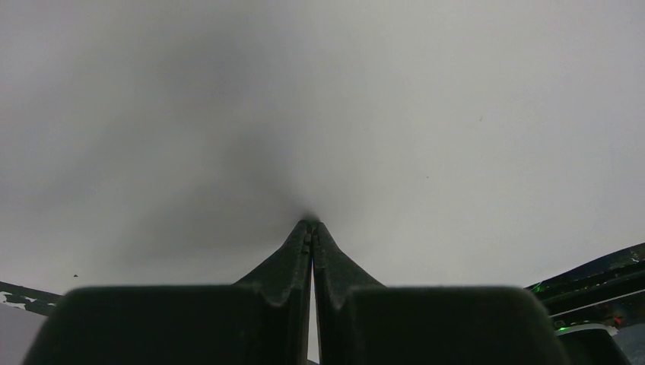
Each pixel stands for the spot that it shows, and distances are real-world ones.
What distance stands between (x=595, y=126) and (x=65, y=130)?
0.188 metres

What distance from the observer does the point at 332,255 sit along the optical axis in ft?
0.325

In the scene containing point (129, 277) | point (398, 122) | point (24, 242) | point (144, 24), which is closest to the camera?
point (144, 24)

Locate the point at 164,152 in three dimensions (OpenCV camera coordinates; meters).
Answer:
(-0.054, -0.012, 0.116)

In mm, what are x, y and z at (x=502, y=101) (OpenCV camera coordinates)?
(64, -29, 111)

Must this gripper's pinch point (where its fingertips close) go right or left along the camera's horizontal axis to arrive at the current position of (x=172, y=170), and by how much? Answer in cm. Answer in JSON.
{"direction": "left", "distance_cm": 5.2}

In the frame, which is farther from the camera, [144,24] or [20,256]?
[20,256]

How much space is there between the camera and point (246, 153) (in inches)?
4.75

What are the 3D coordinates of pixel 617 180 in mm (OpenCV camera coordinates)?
(136, -2, 146)

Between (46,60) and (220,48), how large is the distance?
0.157 ft

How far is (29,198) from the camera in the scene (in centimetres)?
12.5

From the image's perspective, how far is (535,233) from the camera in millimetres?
172

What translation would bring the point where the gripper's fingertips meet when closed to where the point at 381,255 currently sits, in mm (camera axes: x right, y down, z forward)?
(37, 20, 26)

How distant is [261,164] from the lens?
0.125m

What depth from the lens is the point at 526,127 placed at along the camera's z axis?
0.120 meters

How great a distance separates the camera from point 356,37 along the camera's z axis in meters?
0.094

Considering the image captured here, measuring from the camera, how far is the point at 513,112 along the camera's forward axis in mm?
115

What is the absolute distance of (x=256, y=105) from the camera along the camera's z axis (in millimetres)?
107

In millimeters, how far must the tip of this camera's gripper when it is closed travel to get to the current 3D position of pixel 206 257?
57

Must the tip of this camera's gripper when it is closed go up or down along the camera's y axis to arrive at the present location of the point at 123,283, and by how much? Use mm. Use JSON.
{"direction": "down", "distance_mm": 34}

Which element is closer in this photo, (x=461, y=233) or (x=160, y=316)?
(x=160, y=316)

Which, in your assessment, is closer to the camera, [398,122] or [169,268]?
[398,122]

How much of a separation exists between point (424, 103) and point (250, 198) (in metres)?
0.077

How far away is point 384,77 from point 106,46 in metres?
0.080

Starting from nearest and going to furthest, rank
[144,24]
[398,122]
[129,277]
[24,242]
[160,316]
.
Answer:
[160,316] → [144,24] → [398,122] → [24,242] → [129,277]

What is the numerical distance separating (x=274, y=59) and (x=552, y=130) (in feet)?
0.345

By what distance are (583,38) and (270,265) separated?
11.8 cm
